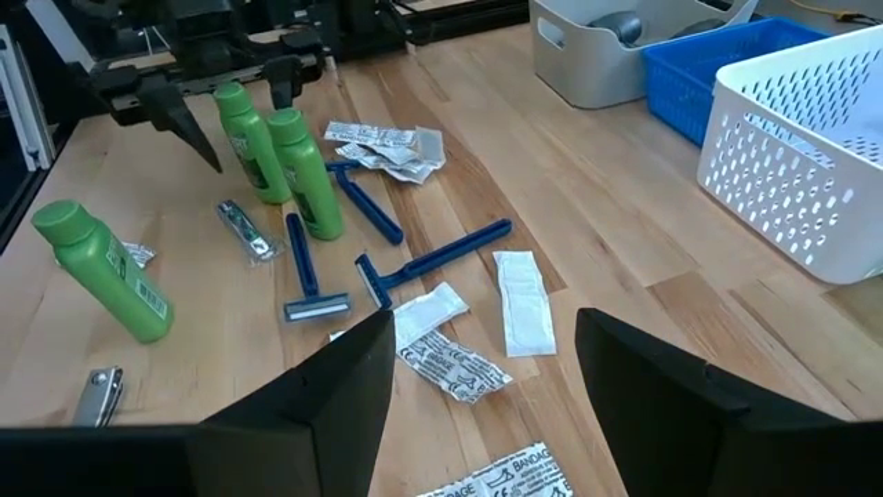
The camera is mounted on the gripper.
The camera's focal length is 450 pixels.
Seen from the camera, is the motion right or left when the hand shifts sideways from where the ribbed cap at <62, 221> is to where the small green bottle at <301, 163> is? Answer in JSON.
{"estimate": "right"}
If the small green bottle at <301, 163> were pushed straight toward the ribbed cap at <62, 221>, which way would it move from the camera's view, left or right? Answer in JSON.
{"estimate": "left"}
Which side should I shove the white bin at <589, 68> from, right or left, so it slides out of the frame across the closer side edge? Answer in JSON.
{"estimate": "left"}
